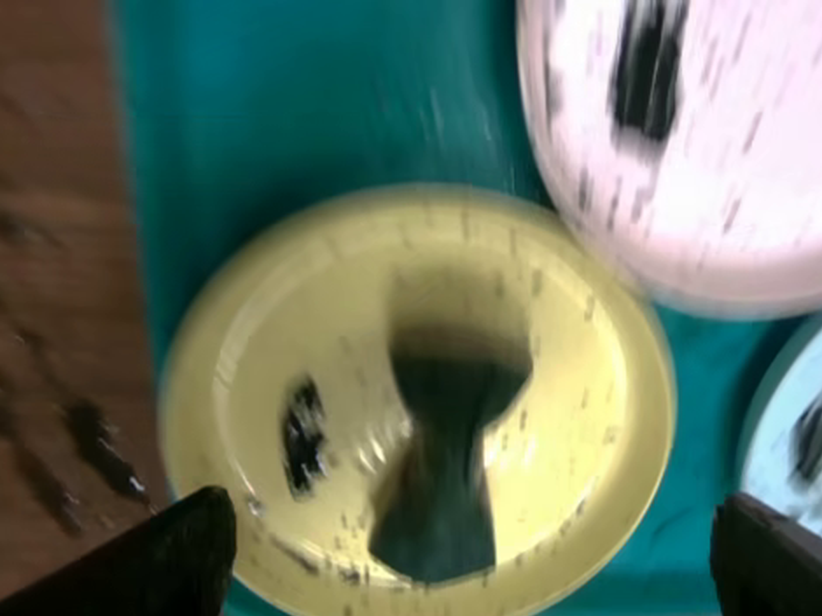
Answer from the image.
The yellow-green plate at 264,352 is located 0.138 m from the end effector's fingertips.
